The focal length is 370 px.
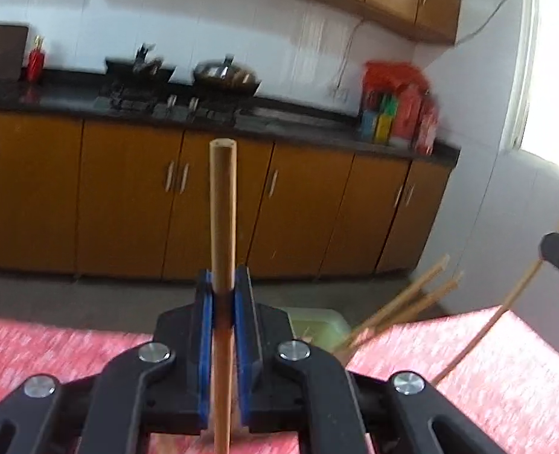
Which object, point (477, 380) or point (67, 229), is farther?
point (67, 229)

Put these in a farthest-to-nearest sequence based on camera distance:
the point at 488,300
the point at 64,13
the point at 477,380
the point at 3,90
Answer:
the point at 488,300, the point at 64,13, the point at 3,90, the point at 477,380

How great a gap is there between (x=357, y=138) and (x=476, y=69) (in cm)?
89.7

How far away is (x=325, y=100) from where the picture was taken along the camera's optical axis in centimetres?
215.2

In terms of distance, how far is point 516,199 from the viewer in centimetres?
165.1

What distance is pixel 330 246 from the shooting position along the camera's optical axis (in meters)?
1.89

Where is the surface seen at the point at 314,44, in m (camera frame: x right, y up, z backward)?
(0.229, 1.046, -1.966)

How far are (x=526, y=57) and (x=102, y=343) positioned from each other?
2.23m

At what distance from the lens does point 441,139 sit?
212.3cm

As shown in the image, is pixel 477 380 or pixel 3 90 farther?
pixel 3 90

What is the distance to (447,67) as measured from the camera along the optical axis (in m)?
2.03

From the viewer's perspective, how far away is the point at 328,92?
213.5cm

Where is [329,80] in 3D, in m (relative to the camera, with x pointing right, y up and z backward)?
(0.320, 0.868, -2.102)

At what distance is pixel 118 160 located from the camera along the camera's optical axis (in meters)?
1.27

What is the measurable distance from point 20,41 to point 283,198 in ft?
4.86

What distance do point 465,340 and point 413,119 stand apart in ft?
5.32

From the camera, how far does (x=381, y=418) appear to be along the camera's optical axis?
0.07 metres

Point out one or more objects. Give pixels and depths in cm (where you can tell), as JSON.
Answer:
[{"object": "dark kitchen counter", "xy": [79, 94]}, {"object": "green container", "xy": [315, 324], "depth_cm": 37.5}]
